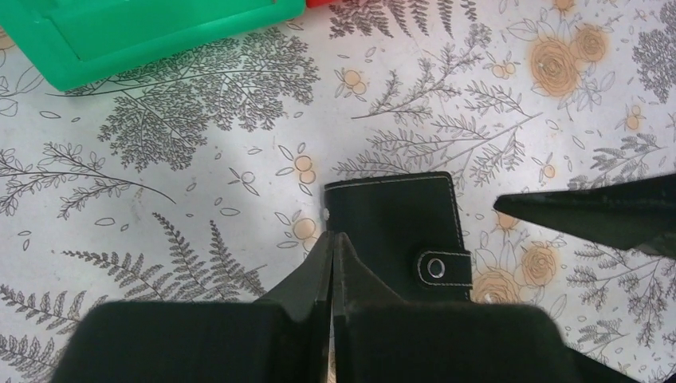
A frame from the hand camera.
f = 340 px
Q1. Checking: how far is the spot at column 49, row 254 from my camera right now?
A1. It's 16.2cm away.

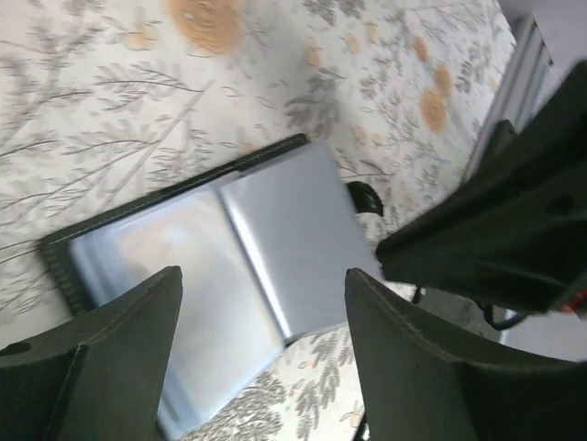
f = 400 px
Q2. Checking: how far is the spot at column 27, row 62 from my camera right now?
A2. It's 15.5cm away.

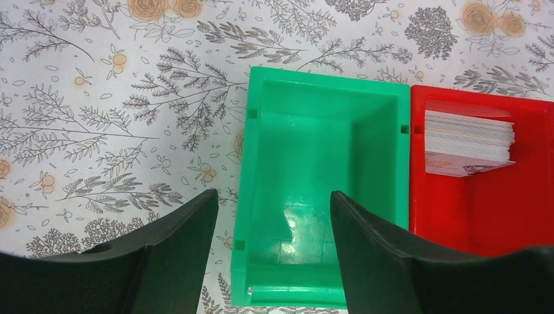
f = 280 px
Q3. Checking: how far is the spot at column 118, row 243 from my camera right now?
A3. It's 7.9cm away.

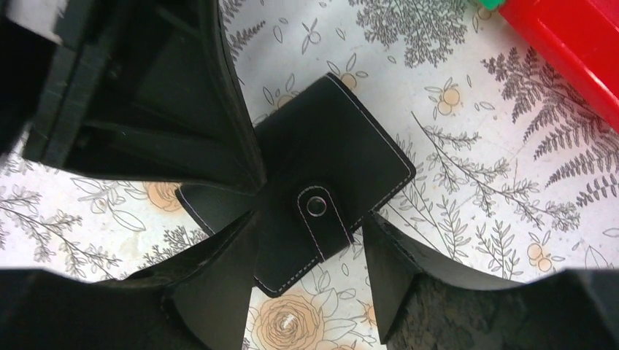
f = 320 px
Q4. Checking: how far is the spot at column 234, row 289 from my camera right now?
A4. It's 10.2cm away.

